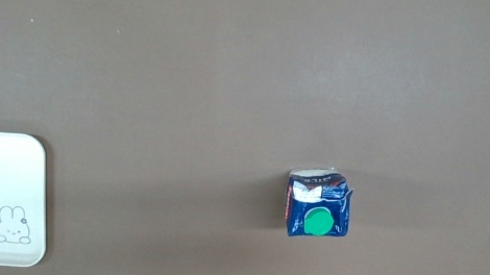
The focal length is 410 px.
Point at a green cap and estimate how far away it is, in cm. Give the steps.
Location: (319, 221)
Edges: (304, 221), (334, 221)
Apparent size = 334 - 304 = 30 px
Real size ≈ 3.3 cm
Distance from the camera = focal length · real size / apparent size = 410 · 3.3 / 30 = 45.1 cm
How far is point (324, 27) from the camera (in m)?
0.62
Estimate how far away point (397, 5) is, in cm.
61.8
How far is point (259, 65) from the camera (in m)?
0.63
